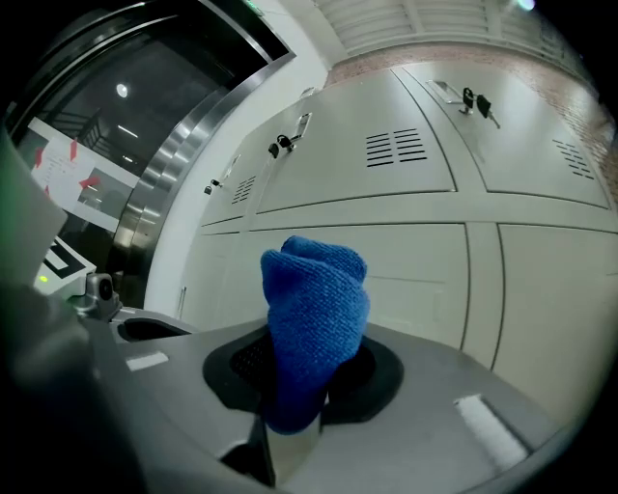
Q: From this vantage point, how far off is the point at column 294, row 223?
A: 17.8 cm
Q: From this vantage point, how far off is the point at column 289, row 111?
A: 36.1 cm
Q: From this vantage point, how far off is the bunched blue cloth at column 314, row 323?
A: 5.3 cm
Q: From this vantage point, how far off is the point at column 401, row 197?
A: 11.9 cm
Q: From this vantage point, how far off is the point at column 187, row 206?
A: 40.2 cm
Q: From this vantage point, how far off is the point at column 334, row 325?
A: 5.3 cm
